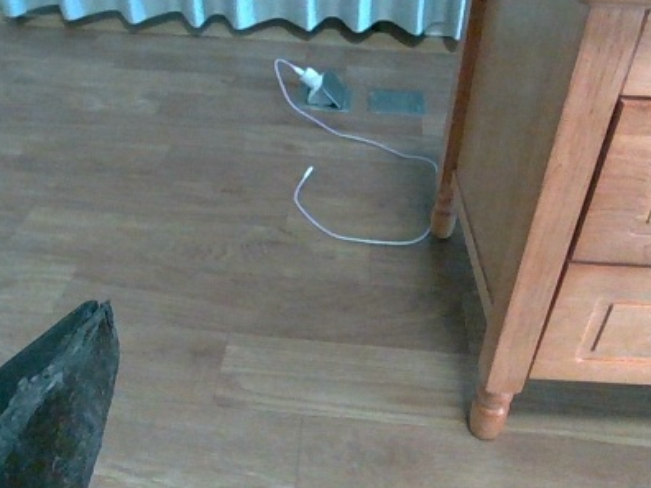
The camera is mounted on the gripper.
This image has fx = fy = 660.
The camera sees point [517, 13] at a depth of 59 centimeters.
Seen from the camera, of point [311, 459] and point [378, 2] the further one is point [378, 2].
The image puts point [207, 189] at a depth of 109 centimeters.
